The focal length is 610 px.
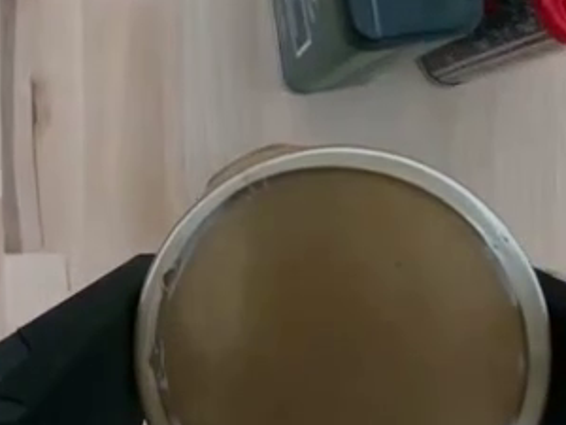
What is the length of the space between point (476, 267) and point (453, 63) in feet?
0.383

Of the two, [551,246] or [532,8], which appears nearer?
[532,8]

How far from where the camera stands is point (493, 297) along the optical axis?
8.8 cm

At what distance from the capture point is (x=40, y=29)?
1.080 ft

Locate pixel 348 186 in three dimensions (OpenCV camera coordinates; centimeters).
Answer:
(0.9, -0.4, 8.8)

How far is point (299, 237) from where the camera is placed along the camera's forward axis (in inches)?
3.48

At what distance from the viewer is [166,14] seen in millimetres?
339

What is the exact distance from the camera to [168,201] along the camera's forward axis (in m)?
0.347

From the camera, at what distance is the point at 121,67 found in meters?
0.337

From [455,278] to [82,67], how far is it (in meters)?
0.295

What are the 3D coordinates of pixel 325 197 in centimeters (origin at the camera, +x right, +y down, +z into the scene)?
(0.6, -0.2, 8.8)

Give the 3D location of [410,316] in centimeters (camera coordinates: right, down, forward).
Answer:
(1.8, 1.5, 8.9)

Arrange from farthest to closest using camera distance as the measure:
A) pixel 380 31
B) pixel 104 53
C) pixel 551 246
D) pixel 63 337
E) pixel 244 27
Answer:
pixel 104 53 > pixel 551 246 > pixel 244 27 > pixel 380 31 > pixel 63 337

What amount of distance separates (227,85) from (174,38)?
156 millimetres

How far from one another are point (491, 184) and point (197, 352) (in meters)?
0.159

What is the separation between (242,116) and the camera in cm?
20.3

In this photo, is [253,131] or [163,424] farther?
[253,131]

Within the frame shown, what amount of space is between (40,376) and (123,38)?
30.2cm

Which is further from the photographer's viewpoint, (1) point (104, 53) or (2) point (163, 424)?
(1) point (104, 53)

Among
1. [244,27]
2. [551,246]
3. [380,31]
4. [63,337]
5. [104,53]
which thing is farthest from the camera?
[104,53]

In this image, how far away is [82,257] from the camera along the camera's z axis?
0.342 metres

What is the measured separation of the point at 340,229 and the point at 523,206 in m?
0.154

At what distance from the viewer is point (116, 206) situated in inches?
13.49
